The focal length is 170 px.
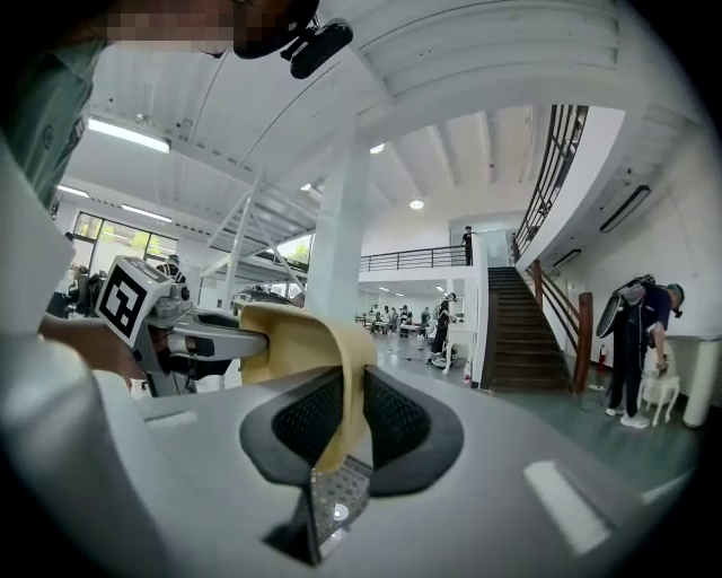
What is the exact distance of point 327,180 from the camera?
3.661 feet

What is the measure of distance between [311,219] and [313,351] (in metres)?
1.23

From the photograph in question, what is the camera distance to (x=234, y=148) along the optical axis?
139.0 centimetres

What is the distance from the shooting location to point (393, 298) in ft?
24.37

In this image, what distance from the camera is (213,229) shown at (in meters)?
3.80

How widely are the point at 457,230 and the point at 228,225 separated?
269.68 inches

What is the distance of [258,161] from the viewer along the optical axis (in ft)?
5.45

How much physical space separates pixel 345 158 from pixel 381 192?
554.8cm

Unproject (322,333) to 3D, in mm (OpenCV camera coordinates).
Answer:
(-33, 44, 152)

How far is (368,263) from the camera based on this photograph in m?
7.38

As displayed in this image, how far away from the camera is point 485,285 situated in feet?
6.38

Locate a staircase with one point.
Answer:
[525,327]

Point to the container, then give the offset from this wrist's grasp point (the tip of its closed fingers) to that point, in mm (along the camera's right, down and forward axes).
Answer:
[300, 349], offset (-51, 12, 56)

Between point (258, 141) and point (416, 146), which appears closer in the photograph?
point (258, 141)

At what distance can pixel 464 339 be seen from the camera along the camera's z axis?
2.28m

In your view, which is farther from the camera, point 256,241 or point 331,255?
point 256,241

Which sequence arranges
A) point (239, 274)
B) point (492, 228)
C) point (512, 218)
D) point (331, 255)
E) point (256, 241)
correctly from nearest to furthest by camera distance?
point (331, 255), point (239, 274), point (256, 241), point (512, 218), point (492, 228)

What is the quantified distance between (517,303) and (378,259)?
516.5cm

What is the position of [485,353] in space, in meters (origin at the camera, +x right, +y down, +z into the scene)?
(1.610, 0.870, 1.786)
